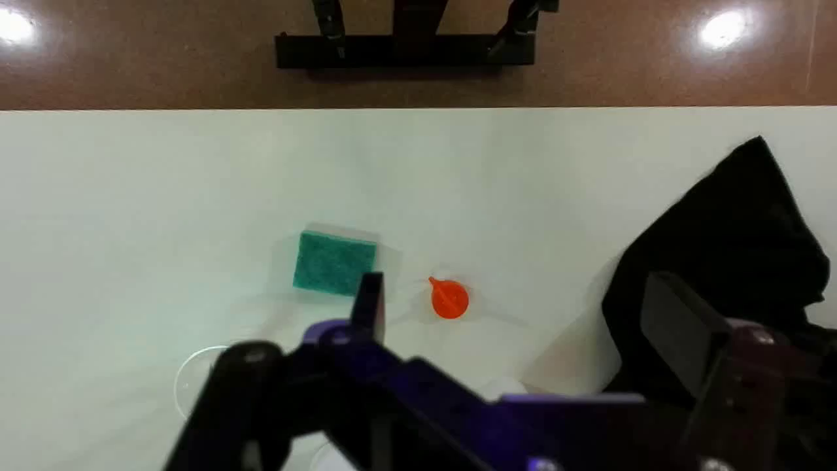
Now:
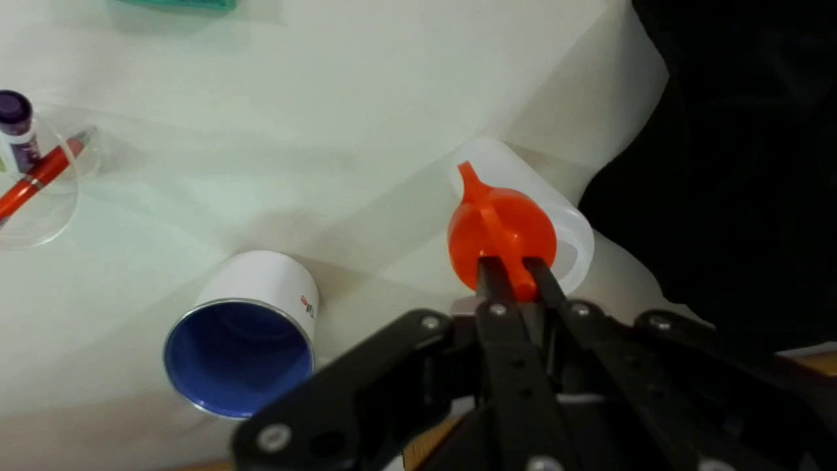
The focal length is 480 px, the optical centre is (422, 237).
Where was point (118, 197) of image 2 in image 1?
hidden
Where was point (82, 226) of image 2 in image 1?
hidden
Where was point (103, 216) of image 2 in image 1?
hidden
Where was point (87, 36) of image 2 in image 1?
[279, 303]
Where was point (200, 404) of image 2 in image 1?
out of view
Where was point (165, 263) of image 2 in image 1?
hidden
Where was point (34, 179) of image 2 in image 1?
hidden
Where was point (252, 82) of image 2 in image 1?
hidden
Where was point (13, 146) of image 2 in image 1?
hidden
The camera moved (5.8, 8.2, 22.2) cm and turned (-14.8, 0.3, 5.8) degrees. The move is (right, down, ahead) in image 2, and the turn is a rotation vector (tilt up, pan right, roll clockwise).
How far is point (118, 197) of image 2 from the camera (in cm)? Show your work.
Same point in image 1: hidden, so can't triangulate
Depth by eye ≈ 35.7 cm
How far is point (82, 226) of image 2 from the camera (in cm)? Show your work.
Same point in image 1: hidden, so can't triangulate
Depth by eye ≈ 36.2 cm
